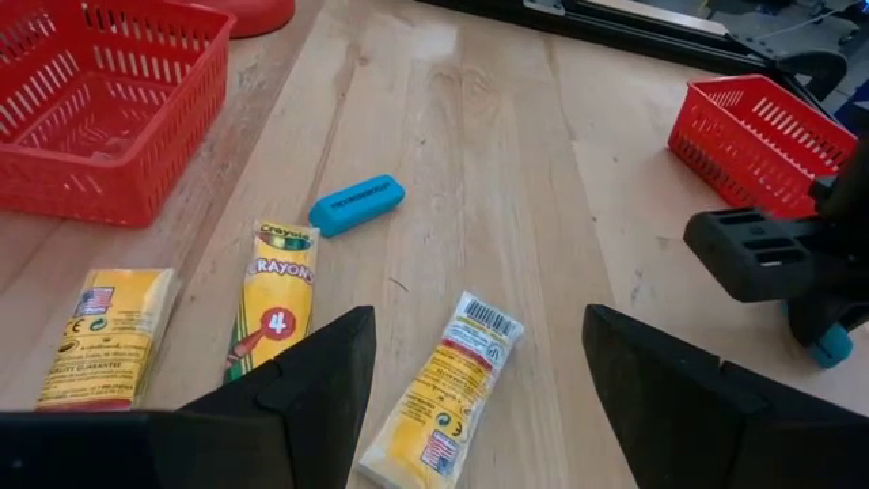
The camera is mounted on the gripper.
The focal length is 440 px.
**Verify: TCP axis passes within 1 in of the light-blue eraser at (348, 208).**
no

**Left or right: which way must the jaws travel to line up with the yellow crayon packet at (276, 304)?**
left

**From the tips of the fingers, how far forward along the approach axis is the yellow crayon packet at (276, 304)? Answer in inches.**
3.0

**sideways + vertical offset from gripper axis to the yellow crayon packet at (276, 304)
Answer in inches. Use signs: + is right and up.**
-3.2, -1.4

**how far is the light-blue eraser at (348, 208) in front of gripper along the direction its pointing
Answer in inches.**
5.9

